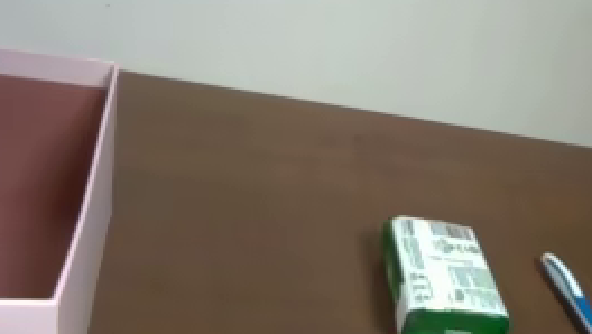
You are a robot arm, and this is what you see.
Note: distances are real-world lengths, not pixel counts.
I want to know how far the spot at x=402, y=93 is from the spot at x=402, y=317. ~31 centimetres
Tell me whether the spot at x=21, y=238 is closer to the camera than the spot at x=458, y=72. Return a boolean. True
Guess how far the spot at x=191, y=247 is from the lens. ~42 centimetres
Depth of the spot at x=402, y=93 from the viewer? ~64 centimetres
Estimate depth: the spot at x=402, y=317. ~37 centimetres
